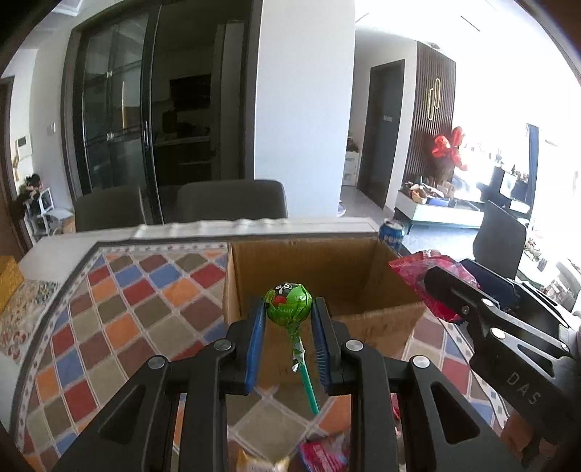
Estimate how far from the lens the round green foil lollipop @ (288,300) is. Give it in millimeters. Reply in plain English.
Along the camera's viewing axis, the round green foil lollipop @ (288,300) is 112 mm out.
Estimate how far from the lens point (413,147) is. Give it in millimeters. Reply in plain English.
Along the camera's viewing axis, point (413,147) is 2047 mm out.
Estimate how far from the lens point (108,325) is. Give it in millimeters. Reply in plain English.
Along the camera's viewing axis, point (108,325) is 303 mm out.
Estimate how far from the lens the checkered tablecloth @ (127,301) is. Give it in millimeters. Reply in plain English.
Along the camera's viewing axis, the checkered tablecloth @ (127,301) is 362 mm out.
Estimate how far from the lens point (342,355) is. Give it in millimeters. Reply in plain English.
Along the camera's viewing axis, point (342,355) is 78 mm out.
